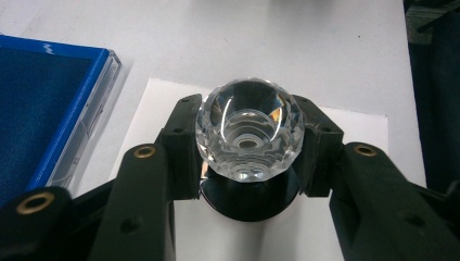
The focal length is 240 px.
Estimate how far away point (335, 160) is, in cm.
8.4
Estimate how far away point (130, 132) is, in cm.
14.1
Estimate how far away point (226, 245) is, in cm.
11.5
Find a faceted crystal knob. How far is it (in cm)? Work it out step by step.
Pixel: (248, 135)
Opposite edges: (250, 79), (250, 182)
Apparent size = 182 - 79 = 103 px
Physical size ≈ 4.4 cm
Distance from the camera = focal length · physical size / apparent size = 240 · 4.4 / 103 = 10.3 cm
